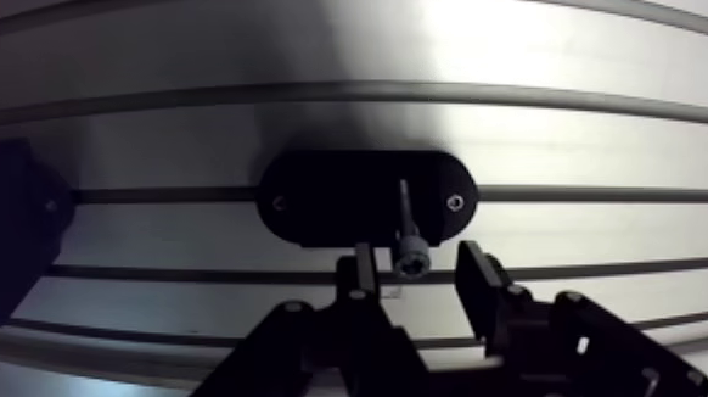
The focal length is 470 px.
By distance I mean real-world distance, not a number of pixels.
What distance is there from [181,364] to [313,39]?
0.715 ft

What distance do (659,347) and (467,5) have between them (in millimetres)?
153

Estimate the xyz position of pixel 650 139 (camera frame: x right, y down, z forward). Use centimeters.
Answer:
(16.0, -3.3, 21.3)

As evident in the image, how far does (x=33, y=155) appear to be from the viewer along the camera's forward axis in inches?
8.28

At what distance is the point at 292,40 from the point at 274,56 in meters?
0.01

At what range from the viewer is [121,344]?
272mm

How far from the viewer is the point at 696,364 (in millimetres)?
278

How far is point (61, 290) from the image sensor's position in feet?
0.82

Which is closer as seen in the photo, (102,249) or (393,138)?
(393,138)

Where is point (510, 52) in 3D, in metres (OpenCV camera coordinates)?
(0.071, -0.066, 0.195)

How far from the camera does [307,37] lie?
0.629ft

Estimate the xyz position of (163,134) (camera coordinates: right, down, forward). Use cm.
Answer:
(-9.1, -3.1, 20.9)

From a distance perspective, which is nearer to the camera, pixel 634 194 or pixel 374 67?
pixel 374 67

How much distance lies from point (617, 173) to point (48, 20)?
0.30m

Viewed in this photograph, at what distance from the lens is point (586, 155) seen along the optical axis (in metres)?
0.22

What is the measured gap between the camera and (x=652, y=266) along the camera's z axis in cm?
25.5

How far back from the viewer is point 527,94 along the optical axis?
0.685 ft

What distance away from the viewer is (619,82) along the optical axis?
0.655 feet

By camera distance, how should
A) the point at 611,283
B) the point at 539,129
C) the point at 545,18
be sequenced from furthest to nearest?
the point at 611,283 → the point at 539,129 → the point at 545,18

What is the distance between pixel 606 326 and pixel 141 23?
215 millimetres

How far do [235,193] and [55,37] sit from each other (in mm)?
124

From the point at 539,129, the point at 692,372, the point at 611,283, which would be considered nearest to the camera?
the point at 692,372

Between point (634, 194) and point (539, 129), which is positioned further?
point (634, 194)
